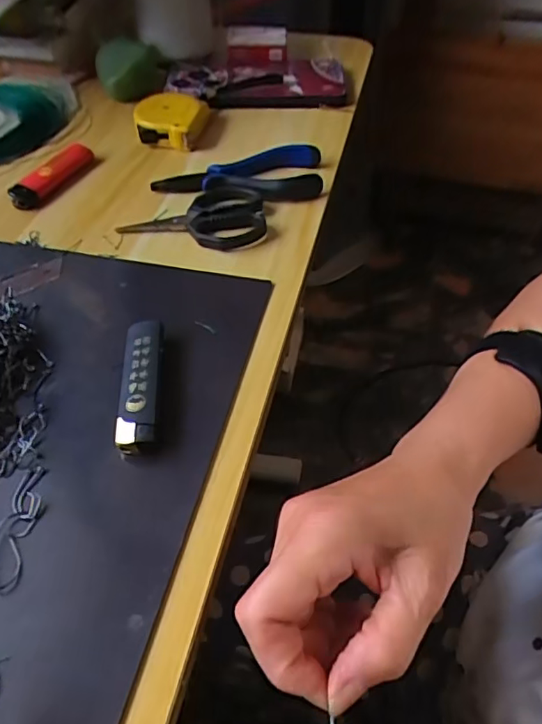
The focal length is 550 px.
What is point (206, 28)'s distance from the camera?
553 millimetres

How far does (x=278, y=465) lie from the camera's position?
44.96 inches

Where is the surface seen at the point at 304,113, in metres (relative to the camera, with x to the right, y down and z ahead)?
(0.029, -0.221, 0.490)

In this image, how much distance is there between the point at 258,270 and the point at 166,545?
18.0 centimetres

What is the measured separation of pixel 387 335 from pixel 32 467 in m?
1.268

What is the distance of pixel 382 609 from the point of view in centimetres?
22.4

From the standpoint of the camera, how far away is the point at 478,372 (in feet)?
1.056

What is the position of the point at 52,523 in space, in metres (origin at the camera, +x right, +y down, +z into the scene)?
(-0.096, 0.071, 0.242)

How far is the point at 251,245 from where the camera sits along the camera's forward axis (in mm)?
365

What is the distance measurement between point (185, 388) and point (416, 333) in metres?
1.304

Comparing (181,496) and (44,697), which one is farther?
(181,496)

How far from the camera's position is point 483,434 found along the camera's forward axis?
29.4 cm

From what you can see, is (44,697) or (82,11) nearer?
(44,697)

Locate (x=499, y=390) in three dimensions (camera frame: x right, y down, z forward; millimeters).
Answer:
(128, 16, 309)

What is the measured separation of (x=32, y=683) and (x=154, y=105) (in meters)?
0.408

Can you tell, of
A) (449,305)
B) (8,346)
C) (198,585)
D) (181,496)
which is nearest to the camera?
(198,585)

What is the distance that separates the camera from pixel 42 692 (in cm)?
19.7

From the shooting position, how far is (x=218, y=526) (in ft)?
0.781

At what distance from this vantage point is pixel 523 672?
34.3 centimetres

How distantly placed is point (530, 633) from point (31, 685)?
31.0cm

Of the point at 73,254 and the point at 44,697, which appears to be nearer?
the point at 44,697

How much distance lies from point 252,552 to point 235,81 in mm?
441

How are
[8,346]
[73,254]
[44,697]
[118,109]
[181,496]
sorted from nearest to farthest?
[44,697] < [181,496] < [8,346] < [73,254] < [118,109]
